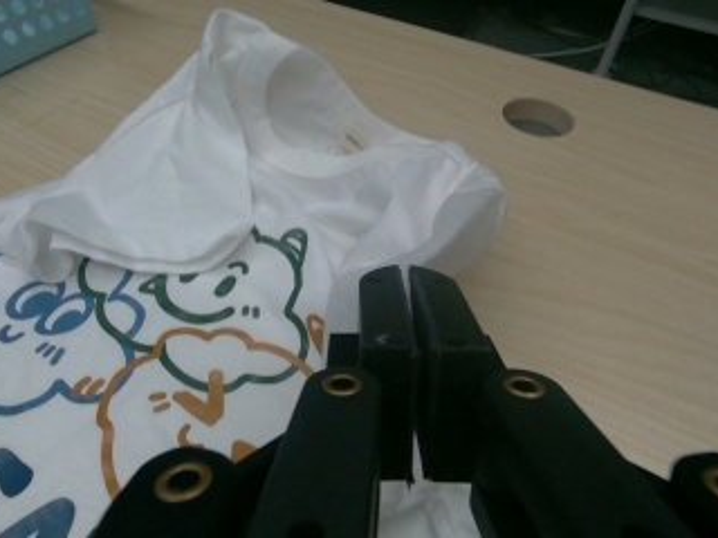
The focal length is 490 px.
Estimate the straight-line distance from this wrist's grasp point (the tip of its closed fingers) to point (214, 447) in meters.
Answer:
0.11

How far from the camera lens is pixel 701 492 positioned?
0.05m

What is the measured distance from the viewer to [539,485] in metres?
0.05

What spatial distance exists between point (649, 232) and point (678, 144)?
10.0cm

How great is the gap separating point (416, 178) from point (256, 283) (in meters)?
0.09

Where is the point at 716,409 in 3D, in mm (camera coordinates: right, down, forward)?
(147, 58, 200)

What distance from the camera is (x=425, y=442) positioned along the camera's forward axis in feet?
0.26

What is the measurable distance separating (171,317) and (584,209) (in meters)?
0.23

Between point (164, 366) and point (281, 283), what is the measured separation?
0.06 meters

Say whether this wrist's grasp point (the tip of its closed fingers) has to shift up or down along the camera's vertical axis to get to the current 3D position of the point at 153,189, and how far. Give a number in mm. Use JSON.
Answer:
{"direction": "up", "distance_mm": 51}

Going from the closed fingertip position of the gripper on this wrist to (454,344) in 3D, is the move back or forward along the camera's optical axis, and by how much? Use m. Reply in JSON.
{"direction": "back", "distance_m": 0.035}

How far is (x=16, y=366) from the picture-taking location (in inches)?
7.90

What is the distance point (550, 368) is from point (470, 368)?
15.2 centimetres

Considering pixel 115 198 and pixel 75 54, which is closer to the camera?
pixel 115 198

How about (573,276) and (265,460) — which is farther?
(573,276)

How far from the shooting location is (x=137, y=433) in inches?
7.27

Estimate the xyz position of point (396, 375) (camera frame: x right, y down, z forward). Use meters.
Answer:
(0.006, 0.017, 0.077)

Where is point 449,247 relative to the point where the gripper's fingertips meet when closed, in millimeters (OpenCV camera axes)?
(29, -17, 85)

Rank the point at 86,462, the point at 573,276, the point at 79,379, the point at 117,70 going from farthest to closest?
the point at 117,70 > the point at 573,276 > the point at 79,379 > the point at 86,462

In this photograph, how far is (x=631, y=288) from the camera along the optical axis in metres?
0.24

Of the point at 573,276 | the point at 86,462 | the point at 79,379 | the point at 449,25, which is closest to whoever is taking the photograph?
the point at 86,462

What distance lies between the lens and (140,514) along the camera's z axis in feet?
0.17

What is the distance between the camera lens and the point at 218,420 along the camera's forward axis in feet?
0.62

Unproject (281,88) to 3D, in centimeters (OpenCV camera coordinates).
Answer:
(-4.6, -10.8, 29.1)

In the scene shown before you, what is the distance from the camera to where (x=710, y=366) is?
21.3 centimetres

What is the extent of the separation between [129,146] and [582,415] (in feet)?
0.89

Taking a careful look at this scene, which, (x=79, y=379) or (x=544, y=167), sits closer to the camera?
(x=79, y=379)
